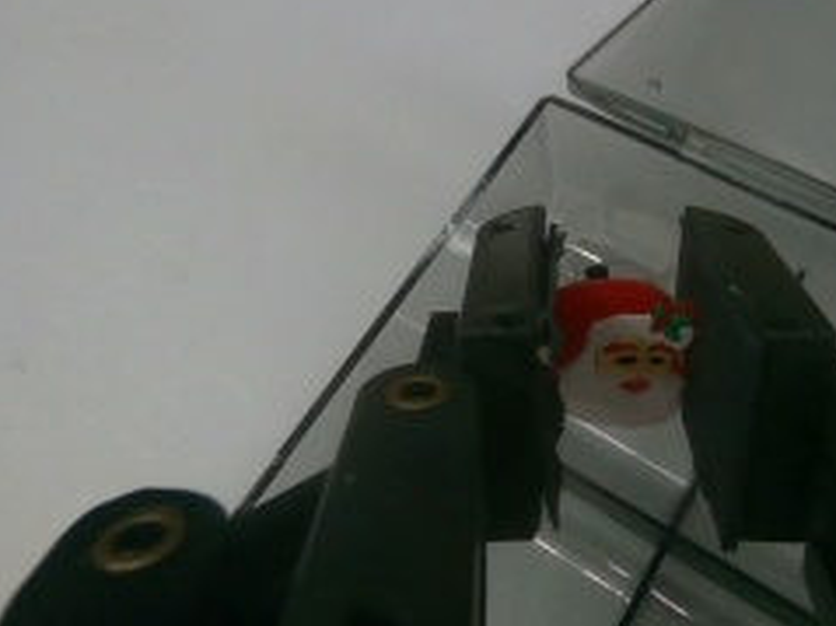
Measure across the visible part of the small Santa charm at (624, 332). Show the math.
Actual span ≈ 1.8 cm
Edges: (624, 281), (624, 424)
Span in the image = 424 - 281 = 143 px
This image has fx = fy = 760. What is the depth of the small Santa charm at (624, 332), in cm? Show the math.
Depth = focal length × actual span / span in the image = 760 × 1.8 / 143 = 9.6 cm
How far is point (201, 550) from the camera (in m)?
0.057
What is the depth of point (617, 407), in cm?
9.2
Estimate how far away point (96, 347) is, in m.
0.190
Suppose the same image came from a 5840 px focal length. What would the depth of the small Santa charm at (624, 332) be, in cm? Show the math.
Depth = focal length × actual span / span in the image = 5840 × 1.8 / 143 = 73.5 cm
